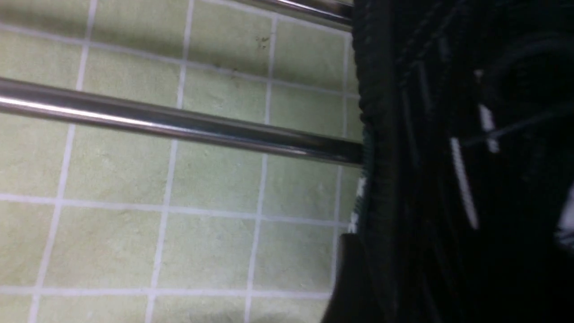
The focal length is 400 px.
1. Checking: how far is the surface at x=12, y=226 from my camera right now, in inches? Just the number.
7.3
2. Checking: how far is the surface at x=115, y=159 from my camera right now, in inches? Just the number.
8.0
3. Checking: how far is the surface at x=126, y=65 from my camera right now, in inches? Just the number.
8.4
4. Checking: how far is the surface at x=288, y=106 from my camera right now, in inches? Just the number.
9.4
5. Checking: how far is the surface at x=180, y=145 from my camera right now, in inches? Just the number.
8.4
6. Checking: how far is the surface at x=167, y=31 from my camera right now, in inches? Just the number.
8.7
